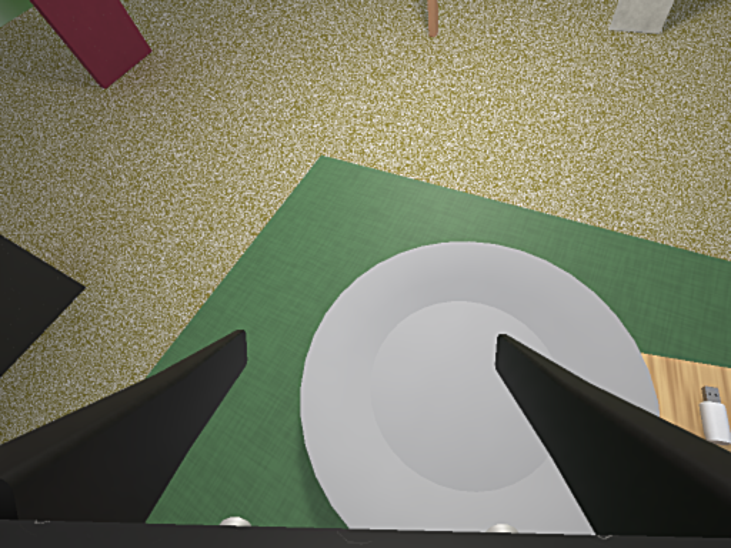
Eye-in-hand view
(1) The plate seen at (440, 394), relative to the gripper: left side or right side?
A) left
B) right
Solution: B) right
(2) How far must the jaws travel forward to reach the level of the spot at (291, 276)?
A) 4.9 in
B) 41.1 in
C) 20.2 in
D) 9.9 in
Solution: D) 9.9 in
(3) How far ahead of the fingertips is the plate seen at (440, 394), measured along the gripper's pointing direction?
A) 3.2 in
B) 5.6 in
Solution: B) 5.6 in
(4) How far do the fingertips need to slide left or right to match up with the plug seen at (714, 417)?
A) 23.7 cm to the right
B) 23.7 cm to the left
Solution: A) 23.7 cm to the right
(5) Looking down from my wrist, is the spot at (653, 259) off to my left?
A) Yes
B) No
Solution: B) No
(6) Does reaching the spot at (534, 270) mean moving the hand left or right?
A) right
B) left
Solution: A) right
